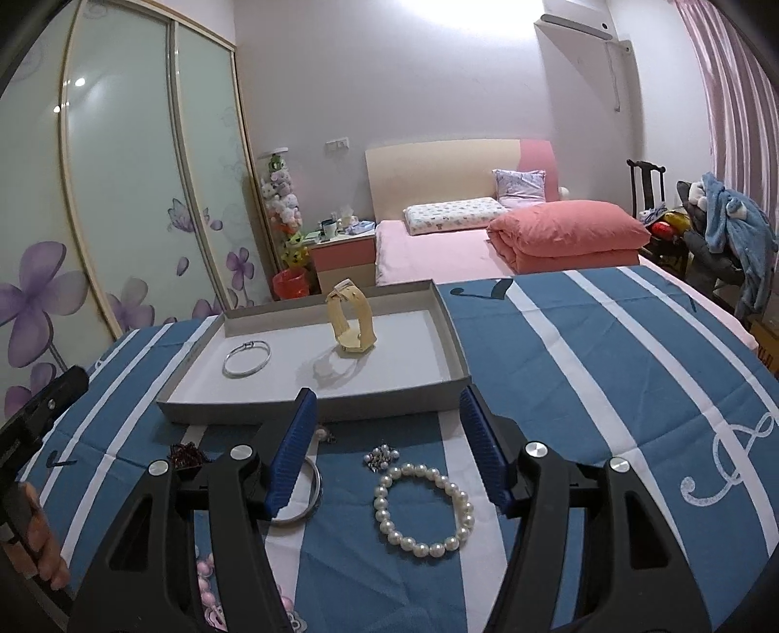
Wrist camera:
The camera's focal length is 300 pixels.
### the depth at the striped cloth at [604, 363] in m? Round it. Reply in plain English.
From where the picture was taken, the striped cloth at [604, 363] is about 0.25 m away.

